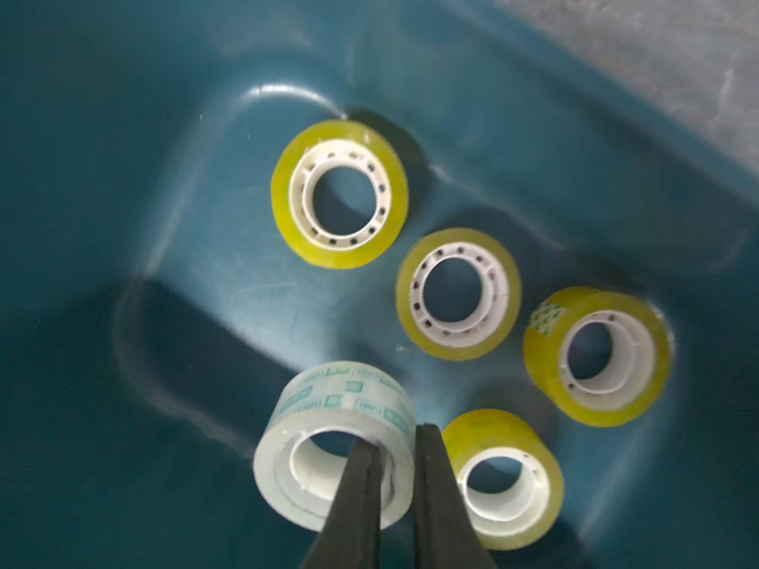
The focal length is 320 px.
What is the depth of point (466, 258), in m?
0.12
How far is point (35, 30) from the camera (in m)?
0.08
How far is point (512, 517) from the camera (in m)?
0.12
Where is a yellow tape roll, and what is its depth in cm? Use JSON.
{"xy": [337, 143], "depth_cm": 11.1}
